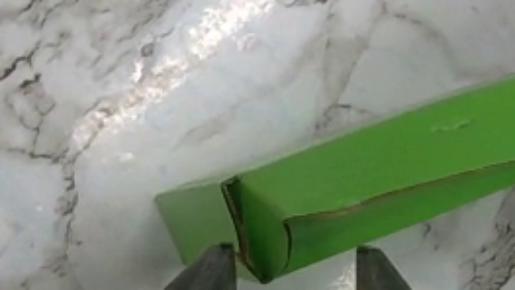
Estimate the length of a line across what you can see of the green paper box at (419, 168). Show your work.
Physical size ≈ 2.5 cm
Edge pixels: (401, 114), (435, 214)
Size in pixels = √((435 - 401)² + (214 - 114)²) = 106 px
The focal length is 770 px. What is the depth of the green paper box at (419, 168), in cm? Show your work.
Distance = focal length × physical size / size in pixels = 770 × 2.5 / 106 = 18.2 cm
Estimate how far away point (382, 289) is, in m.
0.117
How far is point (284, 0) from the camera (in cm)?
26.5
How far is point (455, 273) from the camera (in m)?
0.270
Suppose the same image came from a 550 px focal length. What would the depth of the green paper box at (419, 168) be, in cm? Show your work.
Distance = focal length × physical size / size in pixels = 550 × 2.5 / 106 = 13.0 cm
